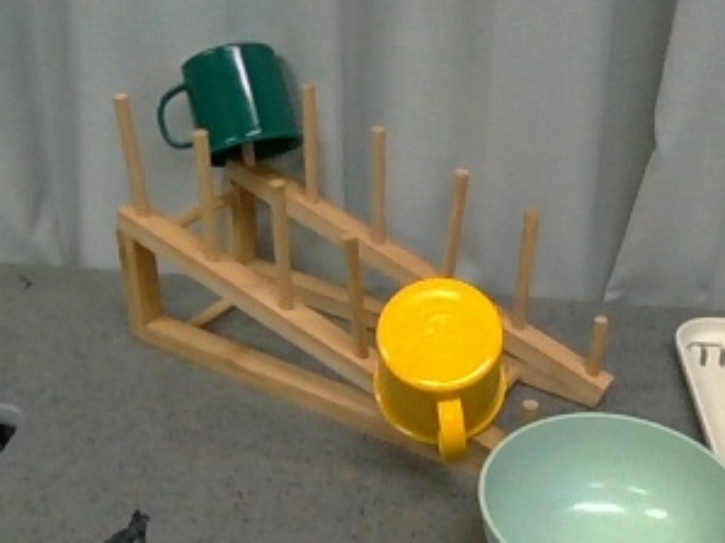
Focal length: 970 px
[request] Tell me the distance from the camera to the spot at [510, 396]. I need it in millimeters. Digits only.
[reply] 637
[request] Is the spot at [202, 156] nearer to the camera than the spot at [54, 161], or the other way round?
[reply] spot at [202, 156]
[request] depth from camera for the spot at [541, 277]
I need it in millimeters. Digits only.
[reply] 747
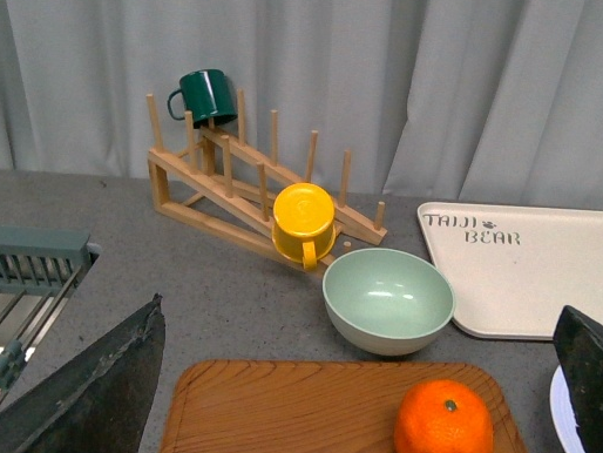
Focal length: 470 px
[request] Tell me the distance from the camera to the dark green mug located at [204, 96]. I need it in millimeters. Digits only.
[reply] 665
[request] Is the spot at [285, 225] nearer to the camera than the spot at [41, 438], or the other way round?
[reply] spot at [41, 438]
[request] depth from camera for the spot at [76, 347]
I need it in millimeters. Digits only.
[reply] 469
